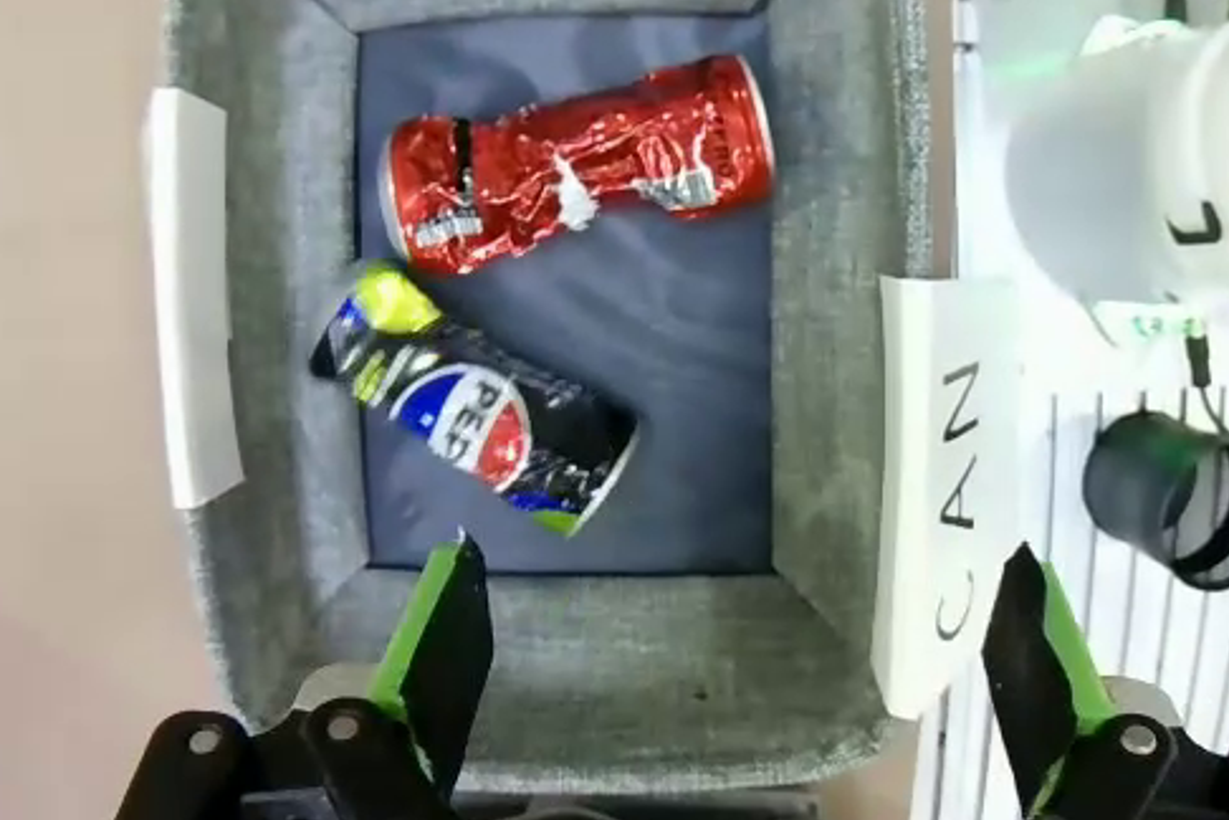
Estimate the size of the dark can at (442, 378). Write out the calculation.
Physical size: about 10.9 cm
Endpoints: (334, 311), (614, 485)
Apparent size = sqrt((614 - 334)^2 + (485 - 311)^2) = 330 px
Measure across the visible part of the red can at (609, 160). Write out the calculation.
Physical size: about 12.7 cm
Endpoints: (385, 206), (766, 128)
Apparent size = sqrt((766 - 385)^2 + (206 - 128)^2) = 389 px
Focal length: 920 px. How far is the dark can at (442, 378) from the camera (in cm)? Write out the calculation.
Depth = focal length * physical size / apparent size = 920 * 10.9 / 330 = 30.4 cm
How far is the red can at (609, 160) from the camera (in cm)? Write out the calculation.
Depth = focal length * physical size / apparent size = 920 * 12.7 / 389 = 30.0 cm
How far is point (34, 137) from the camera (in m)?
0.335
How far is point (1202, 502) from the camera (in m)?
0.440
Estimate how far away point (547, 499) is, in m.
0.296
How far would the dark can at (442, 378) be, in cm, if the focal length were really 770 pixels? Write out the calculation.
Depth = focal length * physical size / apparent size = 770 * 10.9 / 330 = 25.4 cm
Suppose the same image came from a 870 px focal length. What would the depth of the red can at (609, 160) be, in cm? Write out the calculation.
Depth = focal length * physical size / apparent size = 870 * 12.7 / 389 = 28.4 cm
